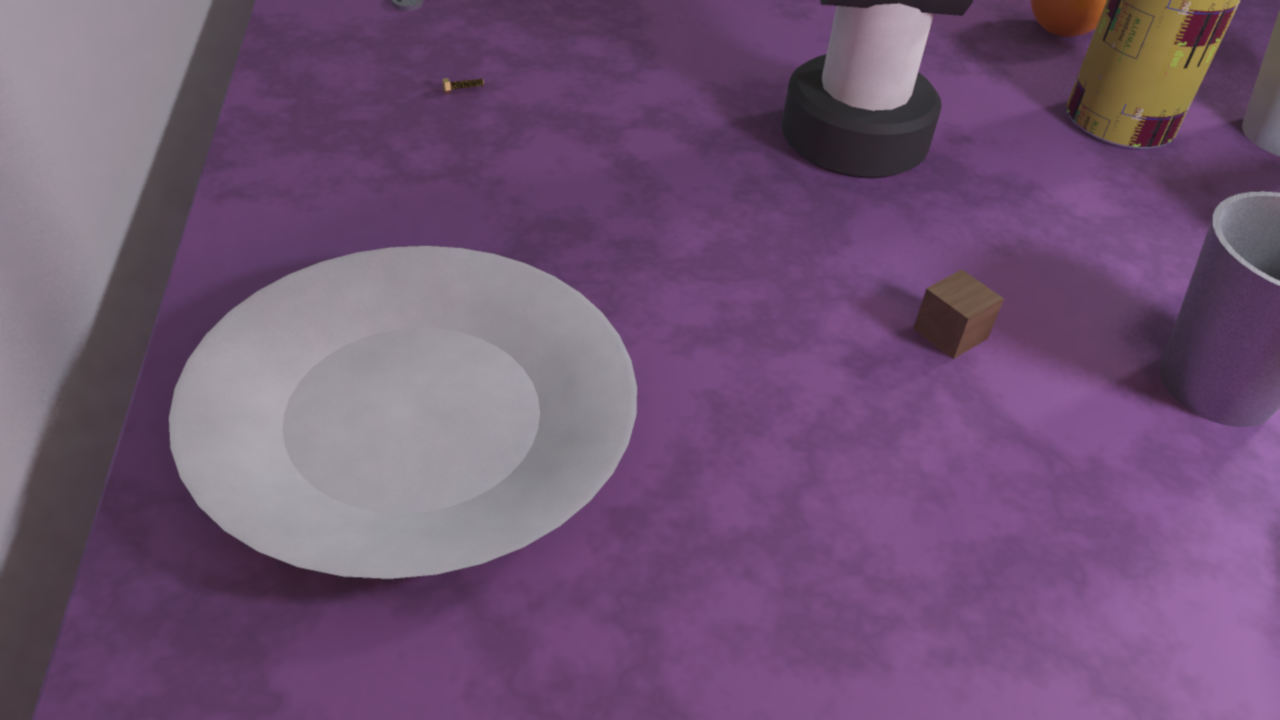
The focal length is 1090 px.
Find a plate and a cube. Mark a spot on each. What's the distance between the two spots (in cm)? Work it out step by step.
Plate: at (403, 412), depth ~ 45.4 cm
Cube: at (957, 313), depth ~ 49.4 cm
Offset across the image ~ 24.6 cm
Depth offset = 49.4 - 45.4 = 4.0 cm
Distance = sqrt(offset across the image**2 + depth offset**2) = sqrt(24.6**2 + 4.0**2) = 24.9 cm
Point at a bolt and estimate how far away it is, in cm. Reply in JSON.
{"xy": [461, 84], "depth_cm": 64.2}
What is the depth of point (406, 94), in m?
0.640
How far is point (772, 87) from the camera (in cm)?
67.5
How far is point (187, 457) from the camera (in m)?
0.411
